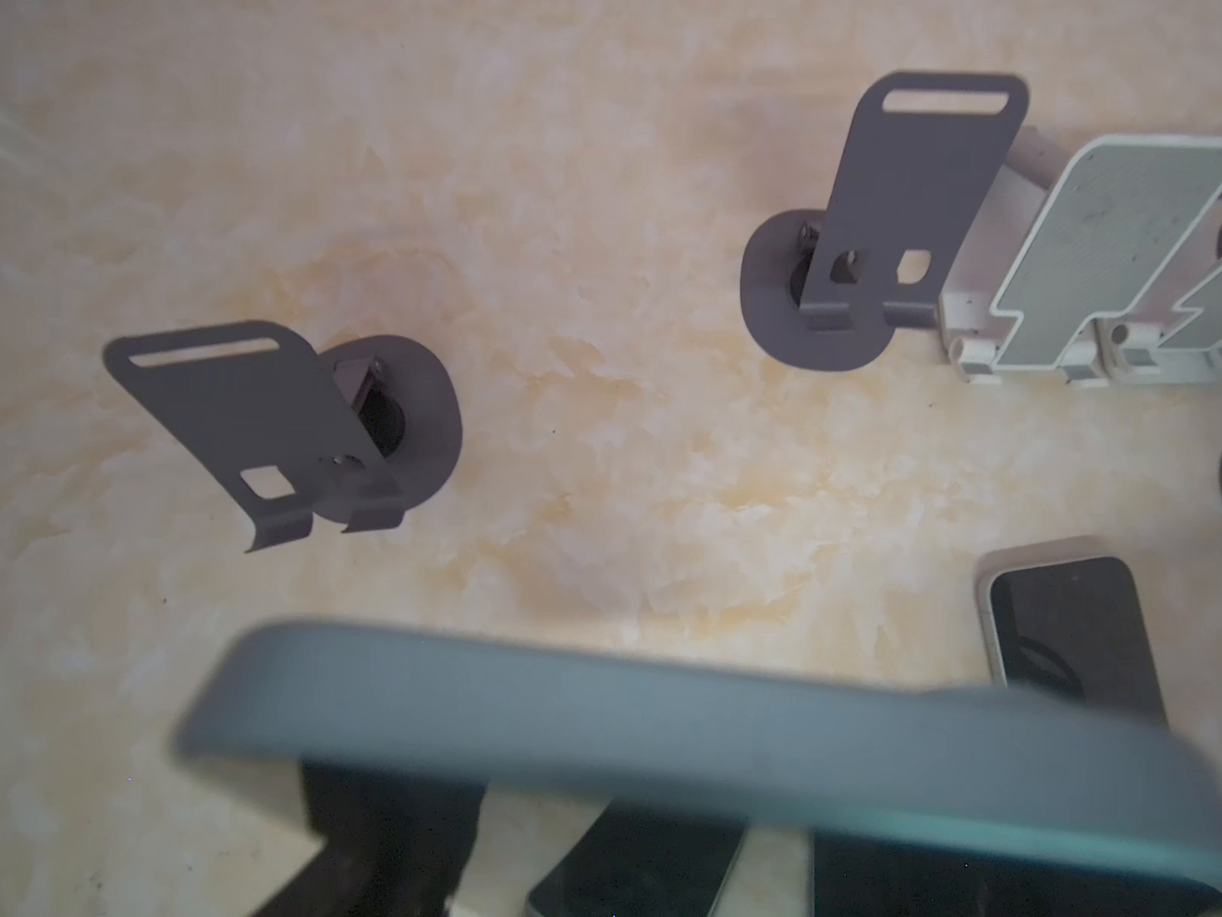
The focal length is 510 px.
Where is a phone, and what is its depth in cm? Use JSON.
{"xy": [1062, 613], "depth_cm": 23.6}
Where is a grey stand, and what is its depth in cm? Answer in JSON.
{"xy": [344, 418], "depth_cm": 17.7}
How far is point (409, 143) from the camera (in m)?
0.27
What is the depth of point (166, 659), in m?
0.22
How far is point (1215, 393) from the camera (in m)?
0.27
